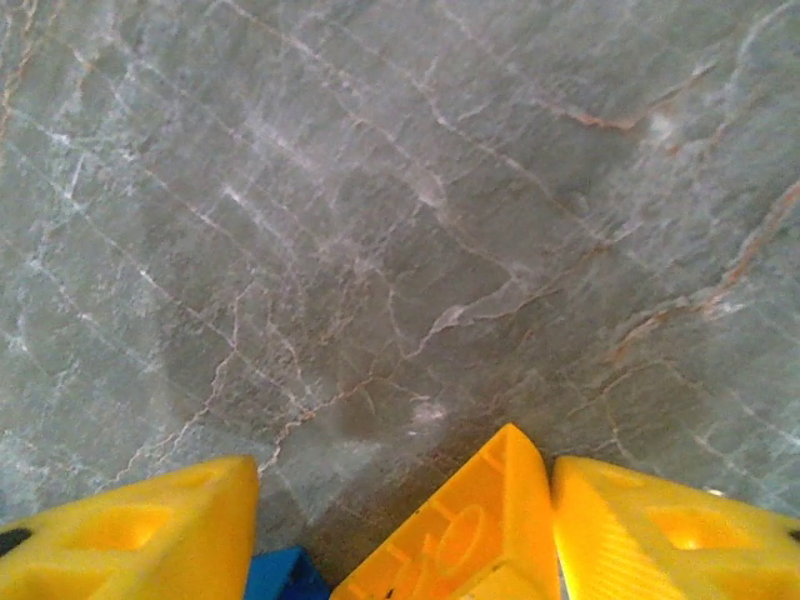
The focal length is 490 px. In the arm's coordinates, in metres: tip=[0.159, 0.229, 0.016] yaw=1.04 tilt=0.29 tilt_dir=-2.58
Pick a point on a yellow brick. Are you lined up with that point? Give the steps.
Yellow brick: at (475, 531)
Spot straight below the gripper: (412, 466)
Gap right in the image ≈ 0.014 m
Gap up in the image ≈ 0.005 m (measured parallel to the ground, though from here the point appears below the landing spot)
Image right, in the arm's axes = (cos(yaw), sin(yaw)) = (cos(1.04), sin(1.04)) = (0.506, 0.862)
Image up, in the arm's axes = (-sin(yaw), cos(yaw)) = (-0.862, 0.506)
Move = gap right × image right + gap up × image up = 0.014 × (0.506, 0.862) + 0.005 × (-0.862, 0.506) = (0.003, 0.015) m
New position = tip + move = (0.159, 0.229) + (0.003, 0.015) = (0.162, 0.244) m
Length of the move = √(0.003² + 0.015²) = 0.015 m
Lined up (within 0.02 m)? 0.015 < 0.02, so yes
